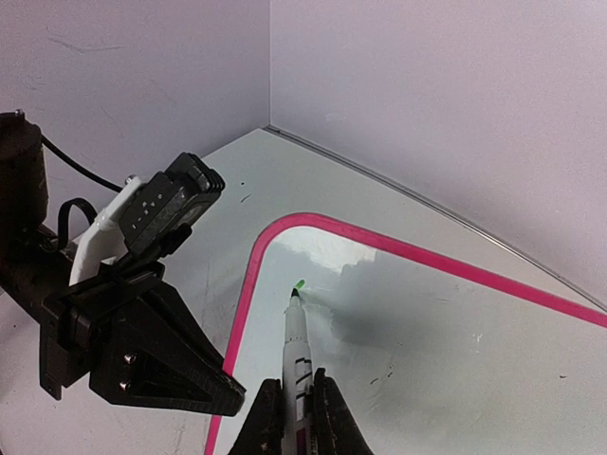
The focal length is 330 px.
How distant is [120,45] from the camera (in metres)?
0.390

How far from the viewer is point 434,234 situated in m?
0.490

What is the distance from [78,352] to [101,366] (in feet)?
0.068

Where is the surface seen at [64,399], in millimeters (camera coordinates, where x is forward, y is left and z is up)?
(278, 271, -200)

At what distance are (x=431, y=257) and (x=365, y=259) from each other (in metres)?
0.027

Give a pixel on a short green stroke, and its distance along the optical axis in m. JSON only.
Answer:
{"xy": [299, 283], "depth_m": 0.141}

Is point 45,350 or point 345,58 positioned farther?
point 345,58

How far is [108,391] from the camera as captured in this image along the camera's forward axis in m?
0.145

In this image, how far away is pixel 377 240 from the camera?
13.0 centimetres

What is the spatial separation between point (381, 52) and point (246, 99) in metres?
0.311

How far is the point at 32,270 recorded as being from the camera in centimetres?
14.9

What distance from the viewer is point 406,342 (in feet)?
0.427

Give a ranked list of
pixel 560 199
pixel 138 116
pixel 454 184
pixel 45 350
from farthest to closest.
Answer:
1. pixel 454 184
2. pixel 138 116
3. pixel 560 199
4. pixel 45 350

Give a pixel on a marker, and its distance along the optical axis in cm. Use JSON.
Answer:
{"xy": [298, 355], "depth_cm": 9.9}

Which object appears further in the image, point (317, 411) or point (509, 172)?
point (509, 172)

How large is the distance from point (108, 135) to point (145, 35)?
0.558 feet

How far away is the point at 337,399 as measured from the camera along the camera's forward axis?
7.7cm

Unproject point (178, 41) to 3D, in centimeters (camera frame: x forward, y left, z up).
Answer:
(46.5, 19.9, 31.6)

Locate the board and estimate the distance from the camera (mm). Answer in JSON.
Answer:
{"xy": [446, 351], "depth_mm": 125}

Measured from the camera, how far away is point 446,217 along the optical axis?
0.521 metres
